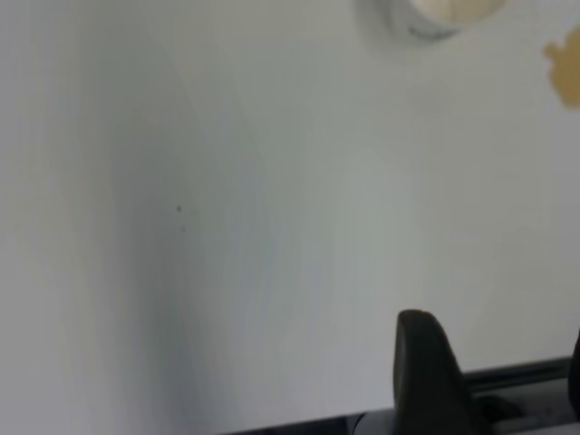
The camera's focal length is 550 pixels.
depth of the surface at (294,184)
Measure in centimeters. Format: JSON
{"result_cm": 53.3}
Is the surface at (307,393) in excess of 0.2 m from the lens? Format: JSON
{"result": true}
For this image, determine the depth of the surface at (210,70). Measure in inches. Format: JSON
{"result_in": 20.8}
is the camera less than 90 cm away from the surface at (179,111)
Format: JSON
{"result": true}
